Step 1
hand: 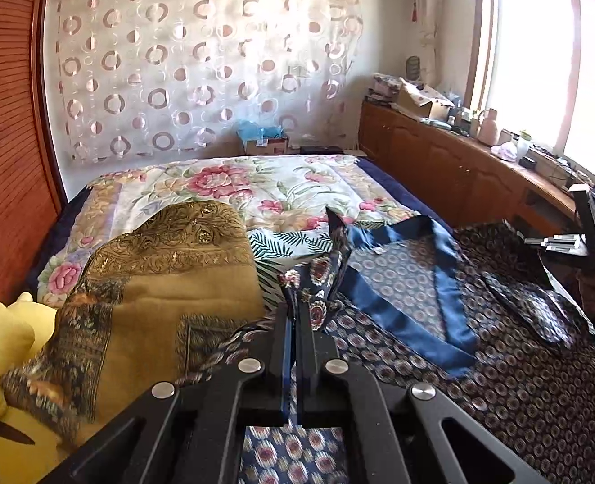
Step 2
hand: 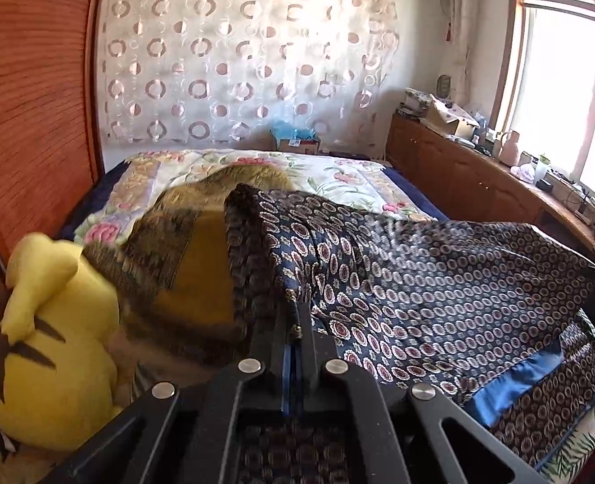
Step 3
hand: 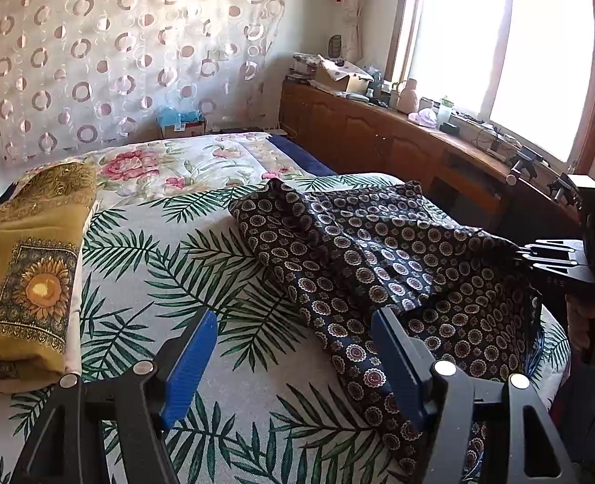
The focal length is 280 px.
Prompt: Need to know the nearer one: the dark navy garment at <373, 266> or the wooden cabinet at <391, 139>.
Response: the dark navy garment

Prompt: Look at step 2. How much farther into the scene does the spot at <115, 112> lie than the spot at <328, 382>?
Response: Roughly 136.5 centimeters.

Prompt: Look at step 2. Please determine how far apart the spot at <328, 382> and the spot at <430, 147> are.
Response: Straight line: 192.4 centimeters.

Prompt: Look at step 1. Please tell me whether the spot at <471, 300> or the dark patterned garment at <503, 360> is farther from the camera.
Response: The spot at <471, 300> is the farther one.

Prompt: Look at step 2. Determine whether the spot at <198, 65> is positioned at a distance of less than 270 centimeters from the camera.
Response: yes

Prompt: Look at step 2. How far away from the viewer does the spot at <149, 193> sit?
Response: Close to 81.5 centimeters.

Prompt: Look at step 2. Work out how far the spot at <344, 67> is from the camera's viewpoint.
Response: It's 165.7 centimeters away.

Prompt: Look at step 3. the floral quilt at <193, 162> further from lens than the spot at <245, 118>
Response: no

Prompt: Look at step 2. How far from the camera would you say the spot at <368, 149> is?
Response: I'd say 208.0 centimeters.

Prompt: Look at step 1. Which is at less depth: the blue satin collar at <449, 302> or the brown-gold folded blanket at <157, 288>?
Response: I'd say the brown-gold folded blanket.

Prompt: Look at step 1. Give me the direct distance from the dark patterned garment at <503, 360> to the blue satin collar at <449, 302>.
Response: Estimated: 9.7 centimeters.

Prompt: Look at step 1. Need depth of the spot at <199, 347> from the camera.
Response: Depth: 15.9 centimeters.

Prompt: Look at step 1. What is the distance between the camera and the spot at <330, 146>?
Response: Around 201.3 centimeters.

